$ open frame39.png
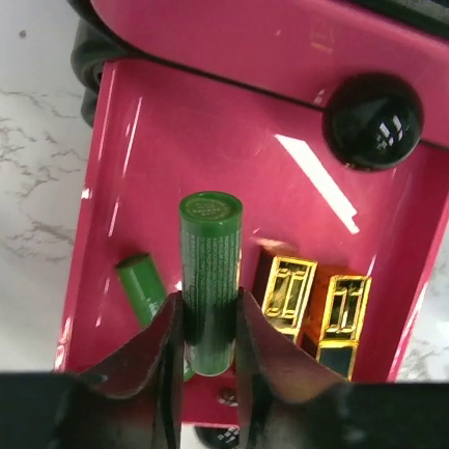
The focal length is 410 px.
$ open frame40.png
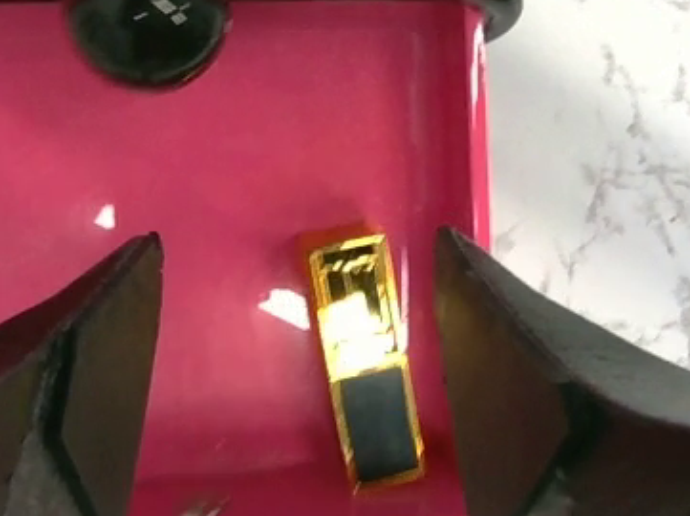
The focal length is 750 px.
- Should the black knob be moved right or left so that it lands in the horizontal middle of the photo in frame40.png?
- Right
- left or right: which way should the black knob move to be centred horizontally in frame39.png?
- Left
